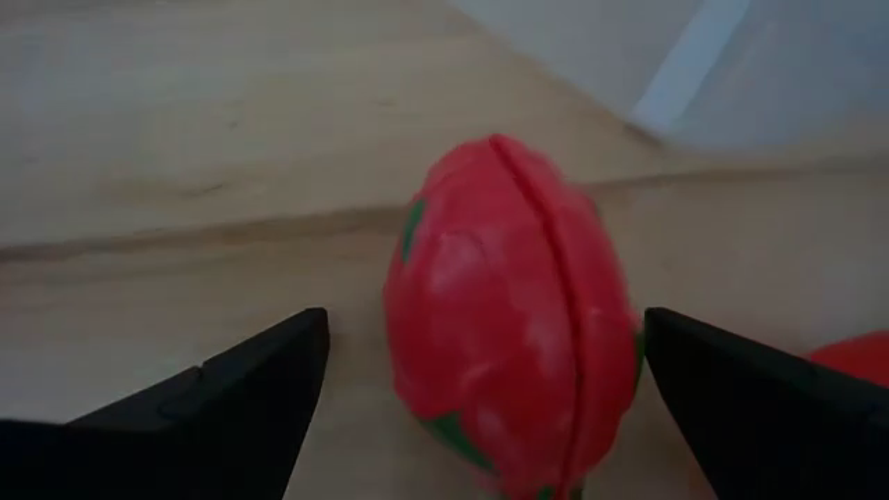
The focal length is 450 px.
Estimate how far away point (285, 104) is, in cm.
12.4
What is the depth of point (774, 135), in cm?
13.0
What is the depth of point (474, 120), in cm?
12.6
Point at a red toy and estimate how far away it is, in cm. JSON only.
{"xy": [517, 360], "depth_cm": 7.6}
